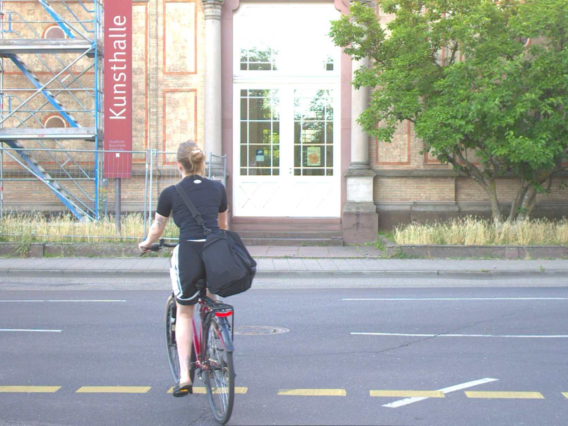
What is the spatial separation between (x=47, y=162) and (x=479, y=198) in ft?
34.4

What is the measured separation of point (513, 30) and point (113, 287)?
38.4 feet

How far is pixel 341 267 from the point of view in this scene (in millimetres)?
23474

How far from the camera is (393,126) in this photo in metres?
29.6

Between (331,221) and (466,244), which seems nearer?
(466,244)

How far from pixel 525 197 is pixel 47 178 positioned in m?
11.6

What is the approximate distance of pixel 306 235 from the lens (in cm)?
2900

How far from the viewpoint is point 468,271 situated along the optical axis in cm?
2304

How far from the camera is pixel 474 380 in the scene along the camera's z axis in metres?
9.55

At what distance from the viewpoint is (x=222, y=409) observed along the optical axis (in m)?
7.55

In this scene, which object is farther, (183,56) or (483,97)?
(183,56)

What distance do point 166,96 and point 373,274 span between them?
905cm

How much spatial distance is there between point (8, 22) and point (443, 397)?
76.1 ft

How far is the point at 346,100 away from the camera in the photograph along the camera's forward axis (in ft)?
98.1

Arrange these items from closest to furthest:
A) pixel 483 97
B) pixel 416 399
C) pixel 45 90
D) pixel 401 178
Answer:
pixel 416 399, pixel 483 97, pixel 45 90, pixel 401 178

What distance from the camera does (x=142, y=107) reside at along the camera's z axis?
2956 cm

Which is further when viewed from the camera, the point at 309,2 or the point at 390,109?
the point at 309,2

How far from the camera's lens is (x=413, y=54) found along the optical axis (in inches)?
1010

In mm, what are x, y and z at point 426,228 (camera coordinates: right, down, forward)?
(3015, 325, 25598)

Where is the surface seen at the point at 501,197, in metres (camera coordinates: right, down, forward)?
(4.83, -0.35, 26.89)

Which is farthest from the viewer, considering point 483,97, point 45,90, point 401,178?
point 401,178

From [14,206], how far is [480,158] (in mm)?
11380

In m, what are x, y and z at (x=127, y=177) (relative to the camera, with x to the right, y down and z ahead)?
(-3.37, -0.76, 26.28)
